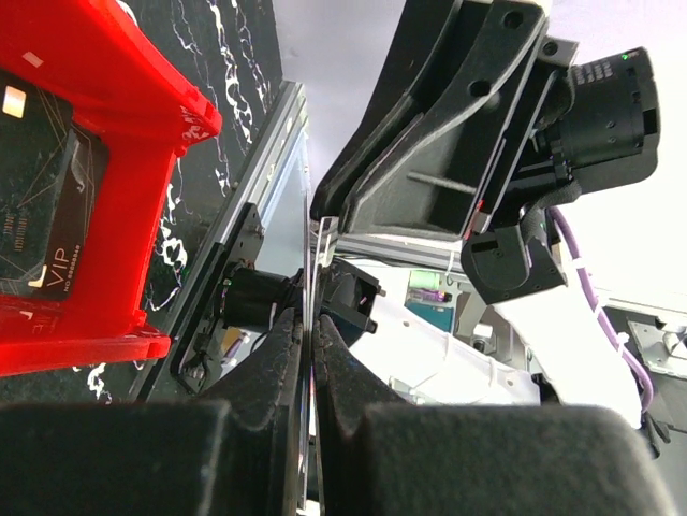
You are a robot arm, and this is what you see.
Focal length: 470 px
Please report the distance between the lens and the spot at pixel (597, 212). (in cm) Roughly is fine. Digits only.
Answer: 65
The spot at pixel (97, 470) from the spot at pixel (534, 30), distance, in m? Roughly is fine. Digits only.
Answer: 0.21
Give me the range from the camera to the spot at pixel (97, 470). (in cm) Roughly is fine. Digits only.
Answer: 3
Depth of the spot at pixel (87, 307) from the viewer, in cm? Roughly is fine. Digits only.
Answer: 24
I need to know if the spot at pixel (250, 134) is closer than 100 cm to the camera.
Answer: yes
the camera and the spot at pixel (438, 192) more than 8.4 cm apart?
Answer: yes
